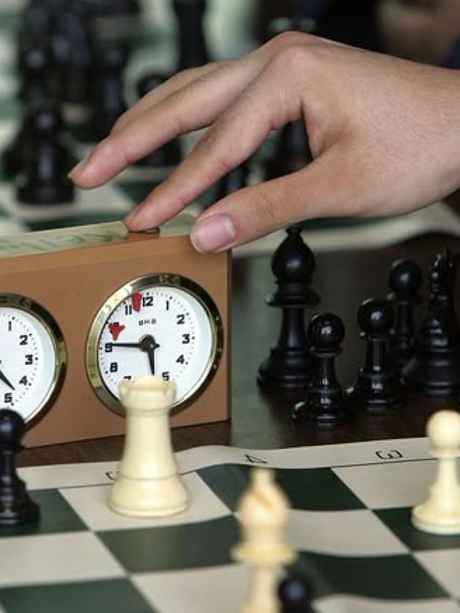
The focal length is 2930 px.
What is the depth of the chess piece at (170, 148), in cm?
416.5
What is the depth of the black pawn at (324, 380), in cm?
274.3
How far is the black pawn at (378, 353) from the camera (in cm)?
281.7
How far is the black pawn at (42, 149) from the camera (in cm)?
392.3
